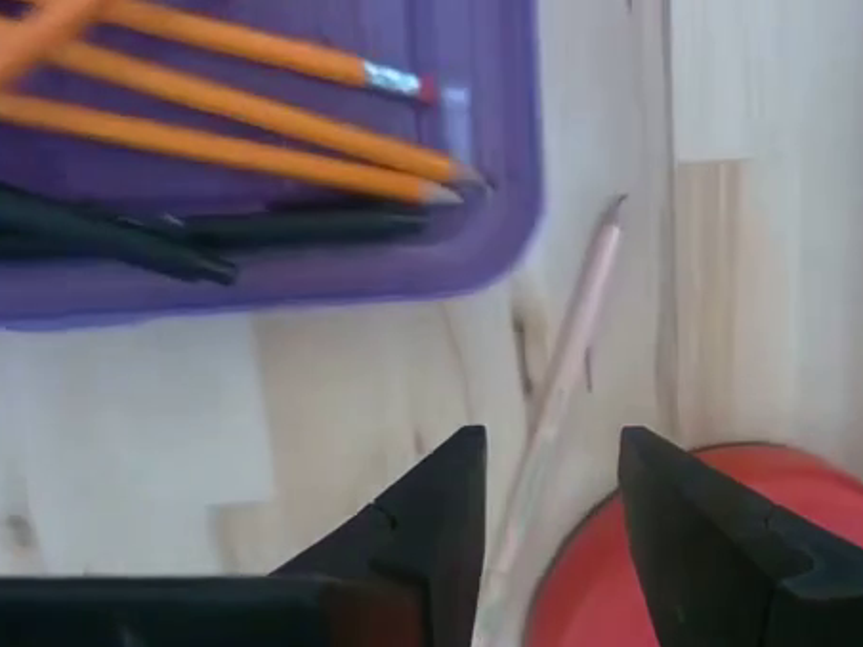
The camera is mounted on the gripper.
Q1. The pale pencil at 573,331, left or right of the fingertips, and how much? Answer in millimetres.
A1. Right by 13 mm.

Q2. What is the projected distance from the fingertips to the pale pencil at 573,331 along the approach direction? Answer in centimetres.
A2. 8.9 cm.

